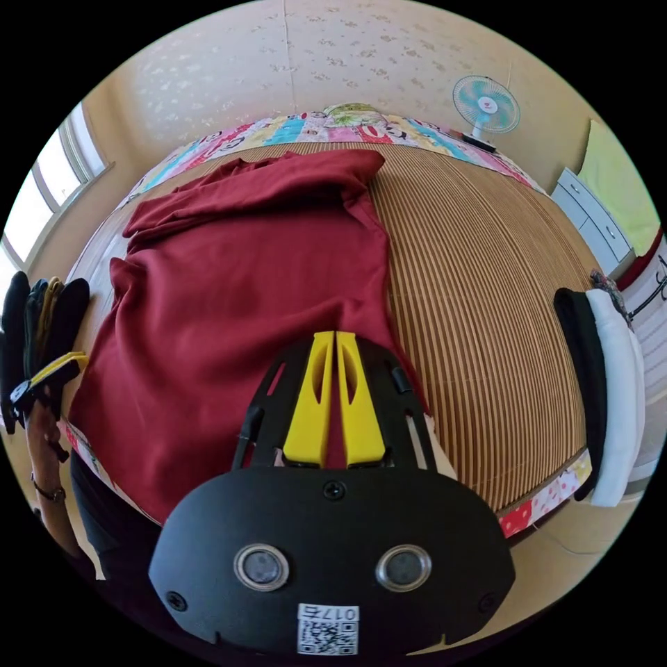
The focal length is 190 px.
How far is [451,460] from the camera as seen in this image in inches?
5.12

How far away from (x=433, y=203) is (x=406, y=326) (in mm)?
259

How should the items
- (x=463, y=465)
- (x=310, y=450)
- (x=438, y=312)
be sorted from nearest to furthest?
(x=310, y=450), (x=463, y=465), (x=438, y=312)

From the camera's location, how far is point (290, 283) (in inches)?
7.38

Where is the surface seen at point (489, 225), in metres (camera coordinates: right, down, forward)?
(0.280, -0.209, 0.252)

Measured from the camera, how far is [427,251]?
8.53 inches

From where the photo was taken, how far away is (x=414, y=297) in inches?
7.52

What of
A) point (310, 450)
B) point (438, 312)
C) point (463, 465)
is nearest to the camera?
point (310, 450)

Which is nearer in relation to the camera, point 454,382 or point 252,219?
point 454,382

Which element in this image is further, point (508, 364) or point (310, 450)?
point (508, 364)

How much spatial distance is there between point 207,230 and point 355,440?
0.327 meters

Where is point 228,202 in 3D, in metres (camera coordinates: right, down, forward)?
(-0.164, -0.209, 0.226)

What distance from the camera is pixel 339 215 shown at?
0.229 meters

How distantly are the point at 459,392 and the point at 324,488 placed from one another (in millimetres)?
157

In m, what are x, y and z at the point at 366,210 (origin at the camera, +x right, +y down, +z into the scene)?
(0.039, -0.163, 0.213)

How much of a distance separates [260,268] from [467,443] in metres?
0.267

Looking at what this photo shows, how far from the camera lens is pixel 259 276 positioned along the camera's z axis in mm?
191

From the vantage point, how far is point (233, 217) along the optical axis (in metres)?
0.236

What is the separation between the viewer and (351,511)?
0.129ft

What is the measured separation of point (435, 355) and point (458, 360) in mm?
25

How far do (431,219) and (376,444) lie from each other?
12.51 inches

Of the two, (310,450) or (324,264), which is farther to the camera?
(324,264)

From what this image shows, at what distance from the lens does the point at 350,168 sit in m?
0.205
